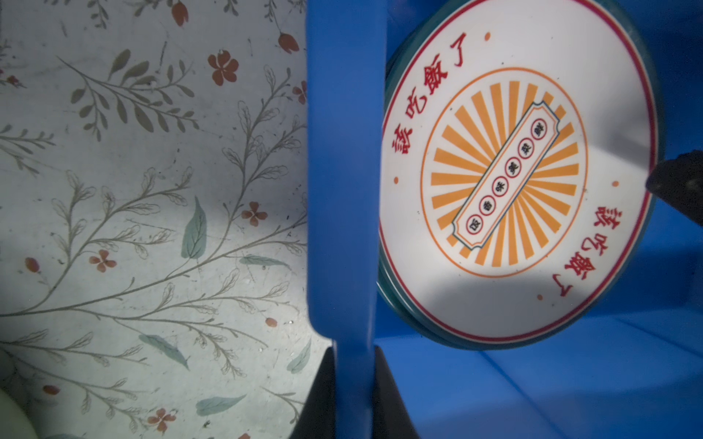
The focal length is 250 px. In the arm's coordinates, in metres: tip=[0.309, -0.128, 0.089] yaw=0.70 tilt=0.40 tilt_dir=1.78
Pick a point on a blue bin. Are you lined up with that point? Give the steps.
Blue bin: pixel (343, 189)
Going straight down, the gripper lands at: (349, 362)
Error right in the picture ~ -0.006 m
Error up in the picture ~ 0.061 m
Picture right, in the arm's axes = (cos(yaw), sin(yaw)) = (cos(0.70), sin(0.70)) = (0.765, 0.644)
Picture up, in the arm's axes = (-sin(yaw), cos(yaw)) = (-0.644, 0.765)
Move = error right * picture right + error up * picture up = -0.006 * (0.765, 0.644) + 0.061 * (-0.644, 0.765) = (-0.044, 0.043) m
Goal = tip + move = (0.309, -0.128) + (-0.044, 0.043) = (0.265, -0.085) m
Distance to move = sqrt((-0.044)**2 + 0.043**2) = 0.062 m
Lined up (within 0.02 m)? 0.062 >= 0.02, so no
